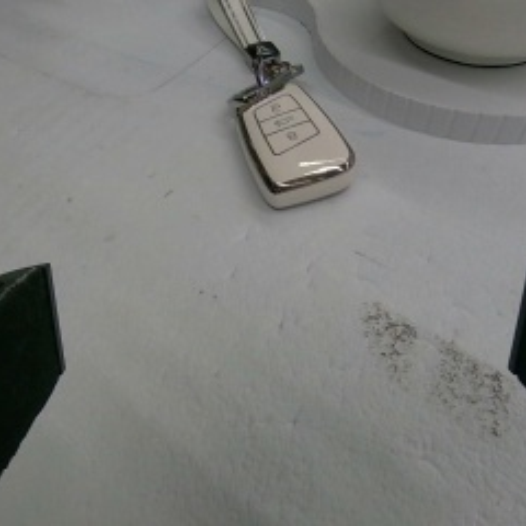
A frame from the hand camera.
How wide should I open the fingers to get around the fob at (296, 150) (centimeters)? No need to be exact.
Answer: 4 centimetres, roughly.
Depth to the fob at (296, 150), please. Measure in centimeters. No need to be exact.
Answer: Roughly 20 centimetres.
